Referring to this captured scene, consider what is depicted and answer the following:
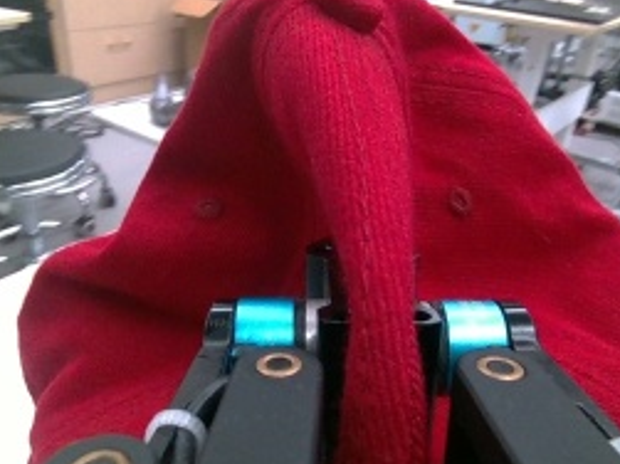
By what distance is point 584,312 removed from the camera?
13.1 centimetres

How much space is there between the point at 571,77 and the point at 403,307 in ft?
7.609

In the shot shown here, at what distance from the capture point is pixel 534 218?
15.0cm

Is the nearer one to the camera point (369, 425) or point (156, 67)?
point (369, 425)

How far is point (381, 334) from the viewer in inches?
3.13

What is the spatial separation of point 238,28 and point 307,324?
0.067 meters

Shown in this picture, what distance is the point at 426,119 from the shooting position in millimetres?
147

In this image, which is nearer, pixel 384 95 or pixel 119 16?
pixel 384 95

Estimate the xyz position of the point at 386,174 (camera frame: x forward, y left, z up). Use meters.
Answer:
(0.089, -0.013, 0.010)

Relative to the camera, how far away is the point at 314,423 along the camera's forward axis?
0.061 m

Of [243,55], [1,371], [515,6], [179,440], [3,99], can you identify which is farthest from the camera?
[515,6]

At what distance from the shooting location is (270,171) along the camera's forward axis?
12.9 centimetres

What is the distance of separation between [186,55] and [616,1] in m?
2.135

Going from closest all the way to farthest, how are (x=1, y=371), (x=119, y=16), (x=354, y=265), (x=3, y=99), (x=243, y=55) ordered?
(x=354, y=265)
(x=243, y=55)
(x=1, y=371)
(x=3, y=99)
(x=119, y=16)

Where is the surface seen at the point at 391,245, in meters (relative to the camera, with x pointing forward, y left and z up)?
(0.085, -0.013, -0.002)

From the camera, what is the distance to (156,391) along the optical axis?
119 mm

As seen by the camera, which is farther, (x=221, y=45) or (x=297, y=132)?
(x=221, y=45)

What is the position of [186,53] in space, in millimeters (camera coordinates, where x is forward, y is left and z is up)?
(3079, 701, 1015)

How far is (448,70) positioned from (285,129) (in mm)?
63

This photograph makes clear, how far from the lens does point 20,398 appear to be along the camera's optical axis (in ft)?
1.049

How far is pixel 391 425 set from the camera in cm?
7.5

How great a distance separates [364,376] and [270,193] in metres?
0.064

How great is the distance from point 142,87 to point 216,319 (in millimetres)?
3164
